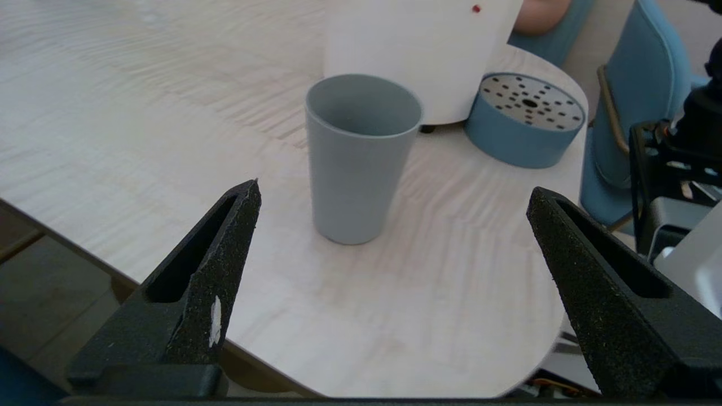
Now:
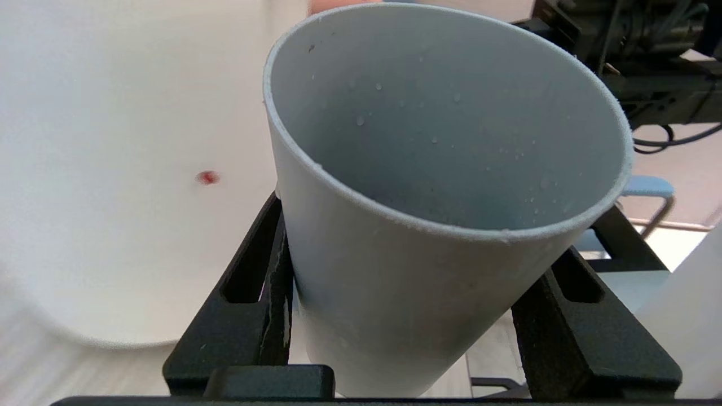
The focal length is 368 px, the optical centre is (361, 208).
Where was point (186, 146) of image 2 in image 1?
out of view
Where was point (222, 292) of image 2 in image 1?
on the gripper
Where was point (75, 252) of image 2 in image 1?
[382, 45]
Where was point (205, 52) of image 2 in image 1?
out of view
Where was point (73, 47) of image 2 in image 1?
out of view
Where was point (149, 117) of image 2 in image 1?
out of view
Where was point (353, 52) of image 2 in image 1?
out of view
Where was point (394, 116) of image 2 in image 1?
out of view
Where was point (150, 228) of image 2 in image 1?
[430, 36]
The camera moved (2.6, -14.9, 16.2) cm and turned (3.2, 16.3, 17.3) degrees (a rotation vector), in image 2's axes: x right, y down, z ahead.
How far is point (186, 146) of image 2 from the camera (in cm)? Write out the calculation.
Same point in image 1: out of view, so can't triangulate
Estimated depth: about 16.5 cm
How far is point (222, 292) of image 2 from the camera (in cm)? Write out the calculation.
Same point in image 1: it moves with the camera, so can't triangulate
Estimated depth: about 8.3 cm
